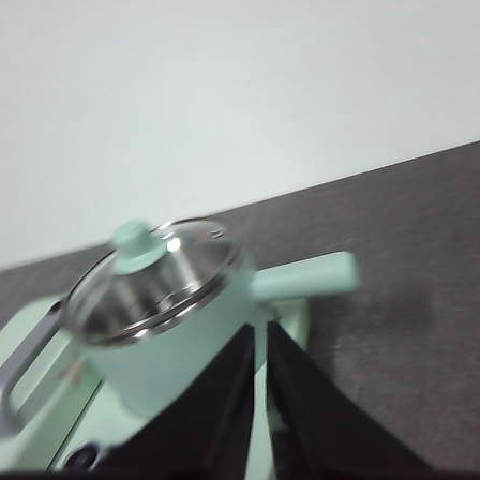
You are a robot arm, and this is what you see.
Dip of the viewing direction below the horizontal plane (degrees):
26
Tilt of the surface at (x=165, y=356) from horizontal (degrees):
89
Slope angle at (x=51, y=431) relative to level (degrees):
82
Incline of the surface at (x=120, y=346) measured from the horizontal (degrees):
80
